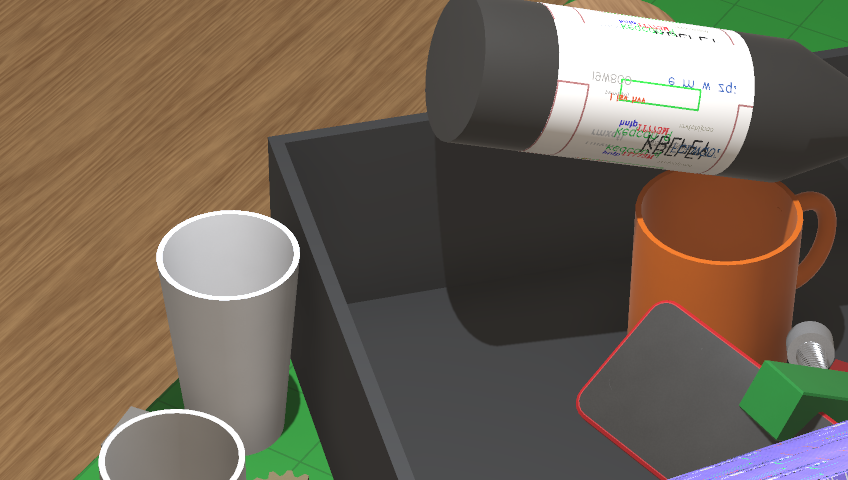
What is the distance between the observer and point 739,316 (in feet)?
4.939

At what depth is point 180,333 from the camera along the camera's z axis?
1459 millimetres

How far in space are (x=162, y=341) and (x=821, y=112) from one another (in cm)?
154.6

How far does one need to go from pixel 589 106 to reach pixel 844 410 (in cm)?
19.9

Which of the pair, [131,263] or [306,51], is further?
[306,51]

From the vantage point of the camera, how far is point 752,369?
1391 mm

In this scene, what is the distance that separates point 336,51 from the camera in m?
3.361

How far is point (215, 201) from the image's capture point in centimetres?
313.9

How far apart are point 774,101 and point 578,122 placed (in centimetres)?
10.8

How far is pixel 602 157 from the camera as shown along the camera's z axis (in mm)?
1477

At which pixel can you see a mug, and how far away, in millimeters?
(727, 234), 1576 millimeters

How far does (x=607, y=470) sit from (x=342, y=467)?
0.140 metres

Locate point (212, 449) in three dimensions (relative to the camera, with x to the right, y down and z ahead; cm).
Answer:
(-10.2, 10.1, 140.0)

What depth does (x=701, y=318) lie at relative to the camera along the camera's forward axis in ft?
4.942

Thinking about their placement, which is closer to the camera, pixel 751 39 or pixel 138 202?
pixel 751 39

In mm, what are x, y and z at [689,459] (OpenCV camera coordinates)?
(127, 105, 1384)

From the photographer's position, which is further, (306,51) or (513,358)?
(306,51)

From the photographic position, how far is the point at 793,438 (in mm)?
1334
